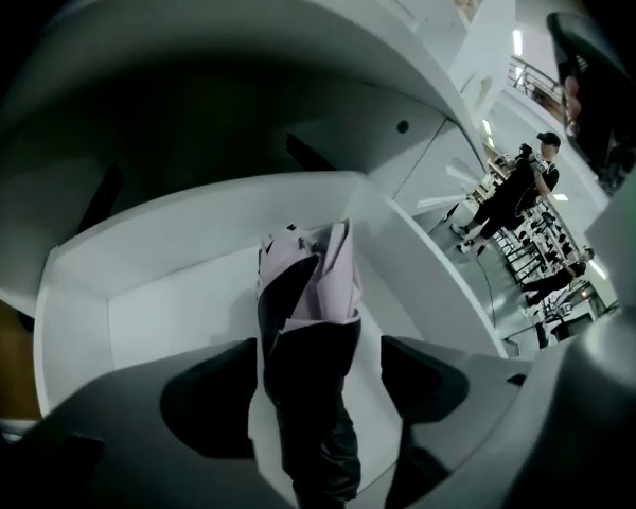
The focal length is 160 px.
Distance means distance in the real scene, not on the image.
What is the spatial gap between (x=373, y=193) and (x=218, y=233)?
0.174m

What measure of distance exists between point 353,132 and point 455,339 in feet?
0.948

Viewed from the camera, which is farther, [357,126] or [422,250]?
[357,126]

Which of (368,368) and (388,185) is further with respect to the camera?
(388,185)

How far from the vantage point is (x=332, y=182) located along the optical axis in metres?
0.171

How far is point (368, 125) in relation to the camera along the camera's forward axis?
173mm

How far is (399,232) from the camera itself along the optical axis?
161mm

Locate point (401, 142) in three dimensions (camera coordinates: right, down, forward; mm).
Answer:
(95, -130, 151)

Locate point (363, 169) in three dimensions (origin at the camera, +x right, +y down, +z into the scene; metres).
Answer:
(0.062, -0.120, 0.205)

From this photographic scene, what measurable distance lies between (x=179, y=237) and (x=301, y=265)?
0.401 ft

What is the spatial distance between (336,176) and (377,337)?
18.5cm

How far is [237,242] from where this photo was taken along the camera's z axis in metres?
0.164

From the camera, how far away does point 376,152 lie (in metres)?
0.179

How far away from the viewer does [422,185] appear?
0.623ft

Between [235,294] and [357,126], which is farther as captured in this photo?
[357,126]

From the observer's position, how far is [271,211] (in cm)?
15.9

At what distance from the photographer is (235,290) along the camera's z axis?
14.9 cm

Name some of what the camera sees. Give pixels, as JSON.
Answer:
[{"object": "umbrella", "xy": [308, 305]}]
